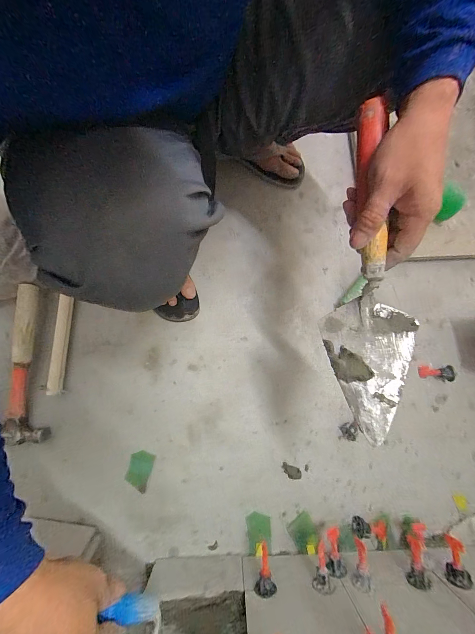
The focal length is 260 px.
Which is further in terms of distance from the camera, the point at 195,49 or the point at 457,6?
the point at 195,49

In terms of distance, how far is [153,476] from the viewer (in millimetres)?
495

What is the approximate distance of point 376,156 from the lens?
253 millimetres

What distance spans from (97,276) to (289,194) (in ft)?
1.711

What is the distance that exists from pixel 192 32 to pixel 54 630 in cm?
60.1

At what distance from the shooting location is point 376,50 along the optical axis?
274mm

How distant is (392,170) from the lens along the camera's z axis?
9.33 inches

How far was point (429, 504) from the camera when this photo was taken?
1.622ft

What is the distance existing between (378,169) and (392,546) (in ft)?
2.000

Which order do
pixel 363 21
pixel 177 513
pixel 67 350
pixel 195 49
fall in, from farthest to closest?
pixel 67 350, pixel 177 513, pixel 195 49, pixel 363 21

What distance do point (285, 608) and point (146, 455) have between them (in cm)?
31.1

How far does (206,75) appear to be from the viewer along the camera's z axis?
342mm

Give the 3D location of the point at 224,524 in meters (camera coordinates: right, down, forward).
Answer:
(-0.023, 0.376, 0.475)

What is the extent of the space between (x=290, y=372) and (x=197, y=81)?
49.6cm

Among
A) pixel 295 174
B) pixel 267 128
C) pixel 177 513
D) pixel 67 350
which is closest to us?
pixel 267 128

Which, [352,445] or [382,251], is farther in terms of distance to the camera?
[352,445]

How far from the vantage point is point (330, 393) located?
0.528 metres

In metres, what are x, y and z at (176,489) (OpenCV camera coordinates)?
(-0.113, 0.320, 0.486)

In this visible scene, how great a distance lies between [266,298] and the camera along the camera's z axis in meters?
0.574

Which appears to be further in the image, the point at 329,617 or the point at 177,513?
the point at 177,513

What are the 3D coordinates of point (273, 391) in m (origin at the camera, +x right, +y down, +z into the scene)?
(0.073, 0.153, 0.535)

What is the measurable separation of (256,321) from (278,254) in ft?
0.546

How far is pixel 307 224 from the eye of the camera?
61.8 cm
